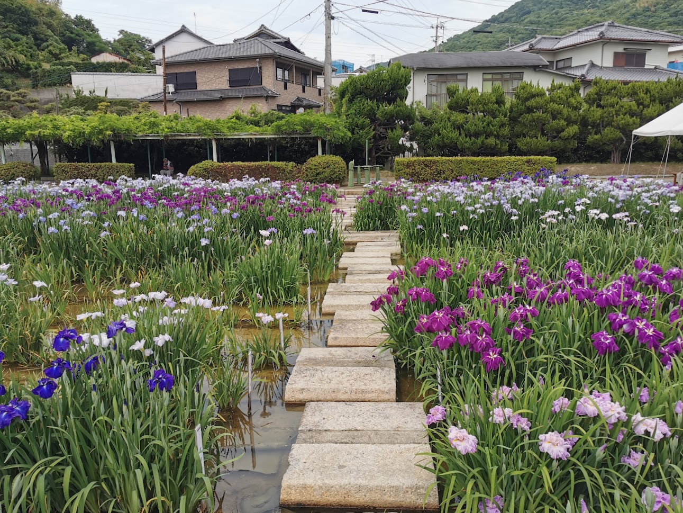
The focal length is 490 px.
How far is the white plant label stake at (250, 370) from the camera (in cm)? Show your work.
Opposite edges: (249, 349), (249, 394)
Physical size ≈ 24.8 cm
Size in pixels = 394 - 349 = 45 px
Depth = focal length * physical size / size in pixels = 490 * 24.8 / 45 = 270.0 cm
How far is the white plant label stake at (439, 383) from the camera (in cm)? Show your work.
Opposite edges: (438, 363), (441, 404)
Physical size ≈ 20.0 cm
Size in pixels = sqrt((441 - 438)^2 + (404 - 363)^2) = 41 px
Depth = focal length * physical size / size in pixels = 490 * 20.0 / 41 = 239.0 cm
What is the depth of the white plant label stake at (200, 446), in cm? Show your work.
Opposite edges: (198, 423), (203, 474)
Physical size ≈ 19.2 cm
Size in pixels = sqrt((203 - 198)^2 + (474 - 423)^2) = 51 px
Depth = focal length * physical size / size in pixels = 490 * 19.2 / 51 = 184.5 cm
